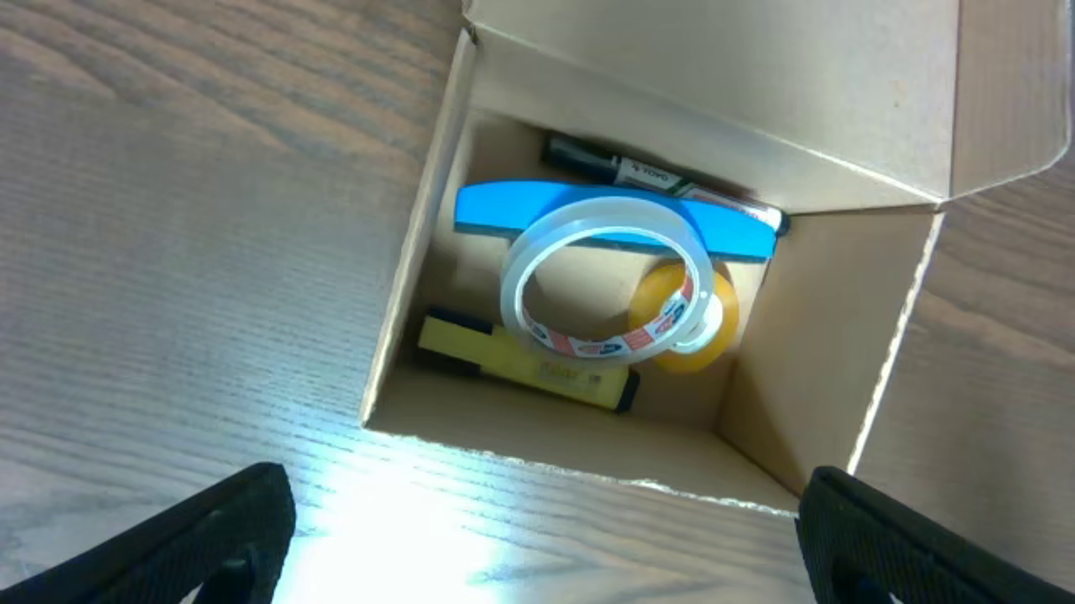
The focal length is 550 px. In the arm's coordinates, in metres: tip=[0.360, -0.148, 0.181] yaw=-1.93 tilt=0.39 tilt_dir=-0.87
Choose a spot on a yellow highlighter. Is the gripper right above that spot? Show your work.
Yellow highlighter: at (467, 344)
Where the gripper would land: (467, 331)
Error right in the picture ≈ -0.001 m
Error up in the picture ≈ -0.007 m
Picture right, in the arm's axes = (cos(yaw), sin(yaw)) = (cos(-1.93), sin(-1.93)) = (-0.352, -0.936)
Picture up, in the arm's axes = (-sin(yaw), cos(yaw)) = (0.936, -0.352)
Move = error right * picture right + error up * picture up = -0.001 * (-0.352, -0.936) + (-0.007) * (0.936, -0.352) = (-0.006, 0.003) m
Target = tip + move = (0.360, -0.148) + (-0.006, 0.003) = (0.354, -0.145) m
Distance to move = sqrt((-0.006)^2 + 0.003^2) = 0.007 m
Lined up (within 0.02 m)? 0.007 < 0.02, so yes
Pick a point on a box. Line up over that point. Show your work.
Box: at (867, 108)
Where the gripper would land: (467, 331)
Error right in the picture ≈ 0.139 m
Error up in the picture ≈ 0.093 m
Picture right, in the arm's axes = (cos(yaw), sin(yaw)) = (cos(-1.93), sin(-1.93)) = (-0.352, -0.936)
Picture up, in the arm's axes = (-sin(yaw), cos(yaw)) = (0.936, -0.352)
Move = error right * picture right + error up * picture up = 0.139 * (-0.352, -0.936) + 0.093 * (0.936, -0.352) = (0.038, -0.163) m
Target = tip + move = (0.360, -0.148) + (0.038, -0.163) = (0.398, -0.311) m
Distance to move = sqrt(0.038^2 + (-0.163)^2) = 0.167 m
Lined up before the move (within 0.02 m)? 0.167 >= 0.02, so no
